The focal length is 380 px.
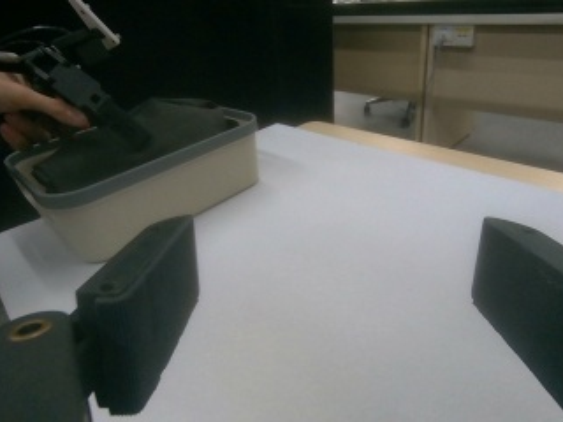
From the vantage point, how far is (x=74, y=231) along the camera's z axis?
0.39 metres

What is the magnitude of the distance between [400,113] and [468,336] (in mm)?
2483

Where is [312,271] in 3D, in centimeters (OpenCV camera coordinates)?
(3.0, 5.8, 36.4)

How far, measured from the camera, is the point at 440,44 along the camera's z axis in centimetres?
161.4

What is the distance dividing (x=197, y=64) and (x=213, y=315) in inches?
37.73

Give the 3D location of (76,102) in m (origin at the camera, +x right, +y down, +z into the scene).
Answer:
(-0.199, -0.106, 0.381)

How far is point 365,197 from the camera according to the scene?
1.534 ft

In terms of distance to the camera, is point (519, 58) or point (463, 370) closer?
point (463, 370)

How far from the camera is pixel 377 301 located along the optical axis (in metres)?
0.32

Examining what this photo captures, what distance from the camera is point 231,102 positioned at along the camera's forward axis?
1228 mm

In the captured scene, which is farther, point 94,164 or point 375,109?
point 375,109

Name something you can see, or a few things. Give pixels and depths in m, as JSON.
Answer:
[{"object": "tub", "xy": [157, 185], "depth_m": 0.409}, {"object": "cloth", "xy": [148, 132], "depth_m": 0.445}]

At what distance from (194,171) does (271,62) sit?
936 mm

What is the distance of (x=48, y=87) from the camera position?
0.37 metres

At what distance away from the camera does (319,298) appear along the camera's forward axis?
33.4cm

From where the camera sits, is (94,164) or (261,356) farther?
(94,164)

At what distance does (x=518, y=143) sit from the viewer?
211.4 cm

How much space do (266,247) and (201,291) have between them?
0.08 meters
